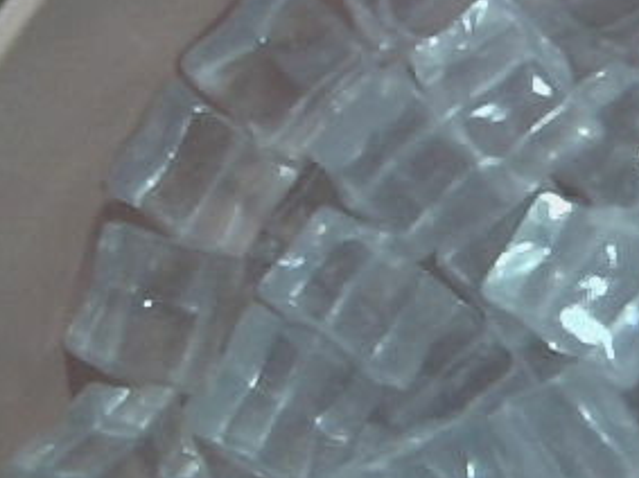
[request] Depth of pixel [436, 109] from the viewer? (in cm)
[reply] Around 18.1 cm
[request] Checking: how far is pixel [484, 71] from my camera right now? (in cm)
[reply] Around 17.8 cm
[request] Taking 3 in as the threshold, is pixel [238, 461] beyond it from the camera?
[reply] Yes
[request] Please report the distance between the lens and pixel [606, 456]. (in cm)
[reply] Around 18.0 cm
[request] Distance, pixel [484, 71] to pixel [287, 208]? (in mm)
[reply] Around 43 mm
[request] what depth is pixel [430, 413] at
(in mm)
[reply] Around 188 mm
